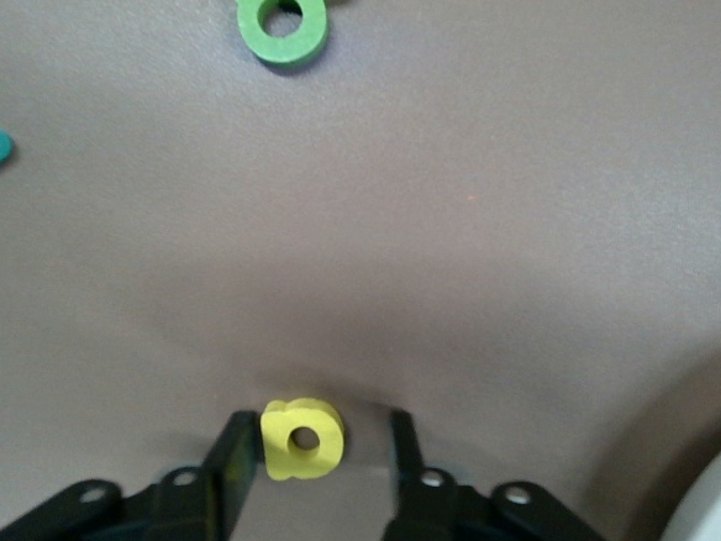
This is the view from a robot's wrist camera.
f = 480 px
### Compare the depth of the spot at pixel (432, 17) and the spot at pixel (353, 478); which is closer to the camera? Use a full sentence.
Comparing the spot at pixel (432, 17) and the spot at pixel (353, 478), the smaller distance from the camera belongs to the spot at pixel (432, 17).

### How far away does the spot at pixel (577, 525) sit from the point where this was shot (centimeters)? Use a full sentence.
The depth at the spot at pixel (577, 525) is 9.9 centimeters.

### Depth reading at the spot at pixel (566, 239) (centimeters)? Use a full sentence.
The depth of the spot at pixel (566, 239) is 14.7 centimeters.

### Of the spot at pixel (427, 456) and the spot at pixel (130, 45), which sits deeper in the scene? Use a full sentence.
Of the spot at pixel (427, 456) and the spot at pixel (130, 45), the one with the larger depth is the spot at pixel (427, 456).

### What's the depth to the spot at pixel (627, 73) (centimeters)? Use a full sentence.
The image puts the spot at pixel (627, 73) at a depth of 13.9 centimeters.

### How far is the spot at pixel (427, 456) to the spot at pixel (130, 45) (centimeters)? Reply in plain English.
Straight-line distance, the spot at pixel (427, 456) to the spot at pixel (130, 45): 15.5 centimeters.

